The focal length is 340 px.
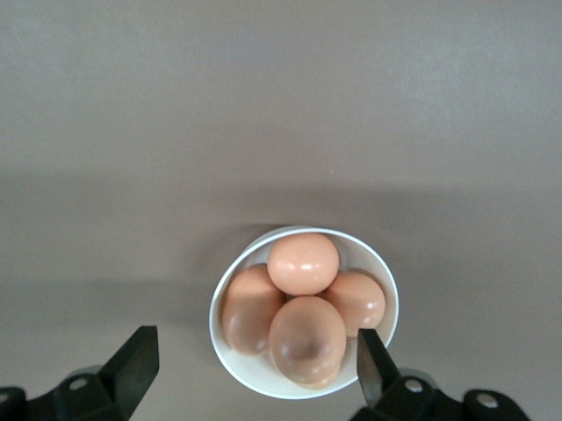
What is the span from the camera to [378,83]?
0.226 metres

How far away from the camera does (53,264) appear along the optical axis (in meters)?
0.227

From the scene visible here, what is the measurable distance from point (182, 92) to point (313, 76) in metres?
0.084

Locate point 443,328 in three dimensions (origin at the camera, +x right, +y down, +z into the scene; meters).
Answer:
(0.133, 0.097, 0.281)

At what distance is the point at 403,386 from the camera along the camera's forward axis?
10.4 cm

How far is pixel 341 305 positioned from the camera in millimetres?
212

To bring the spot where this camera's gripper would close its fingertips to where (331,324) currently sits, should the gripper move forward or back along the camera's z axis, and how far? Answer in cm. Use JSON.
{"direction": "forward", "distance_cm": 2.3}

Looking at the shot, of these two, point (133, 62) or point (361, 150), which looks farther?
point (361, 150)

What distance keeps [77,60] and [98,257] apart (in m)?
0.125

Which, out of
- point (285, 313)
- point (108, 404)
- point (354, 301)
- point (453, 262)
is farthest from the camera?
point (453, 262)

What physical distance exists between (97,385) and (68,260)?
15.1 cm

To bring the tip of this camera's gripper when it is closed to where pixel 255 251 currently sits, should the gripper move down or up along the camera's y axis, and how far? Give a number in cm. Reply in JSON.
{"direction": "up", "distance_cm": 3.3}

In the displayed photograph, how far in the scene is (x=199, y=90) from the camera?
21.3 cm

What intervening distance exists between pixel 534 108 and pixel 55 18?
32.0cm

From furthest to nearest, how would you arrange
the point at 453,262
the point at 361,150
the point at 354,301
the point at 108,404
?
the point at 453,262
the point at 361,150
the point at 354,301
the point at 108,404

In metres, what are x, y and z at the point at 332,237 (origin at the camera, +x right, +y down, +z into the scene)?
(0.033, 0.017, 0.227)

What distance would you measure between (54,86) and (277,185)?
0.148 meters

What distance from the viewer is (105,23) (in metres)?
0.197

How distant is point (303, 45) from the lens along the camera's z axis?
0.214m

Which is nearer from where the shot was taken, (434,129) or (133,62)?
(133,62)

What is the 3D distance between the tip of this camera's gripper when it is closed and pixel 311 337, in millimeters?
31

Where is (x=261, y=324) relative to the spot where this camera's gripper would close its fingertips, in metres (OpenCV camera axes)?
(-0.002, 0.008, 0.039)

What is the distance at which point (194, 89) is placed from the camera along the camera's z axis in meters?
0.212

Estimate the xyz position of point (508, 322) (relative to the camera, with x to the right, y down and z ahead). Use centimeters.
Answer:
(19.4, 9.5, 28.9)

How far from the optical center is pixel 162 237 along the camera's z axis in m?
0.232

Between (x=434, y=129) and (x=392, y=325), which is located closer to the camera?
(x=392, y=325)

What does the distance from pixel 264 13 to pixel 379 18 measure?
74 mm
